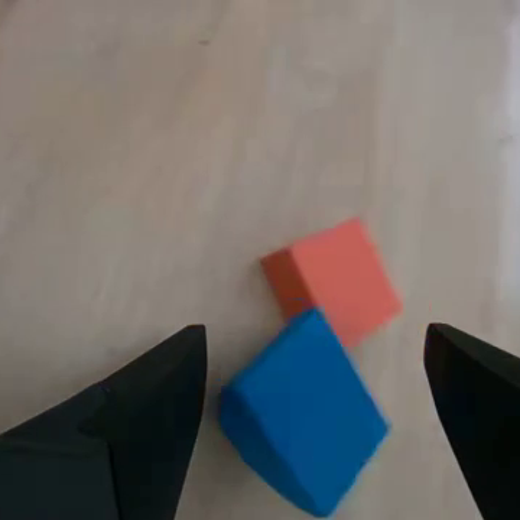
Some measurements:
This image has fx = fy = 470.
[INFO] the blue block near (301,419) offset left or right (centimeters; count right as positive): -0.3
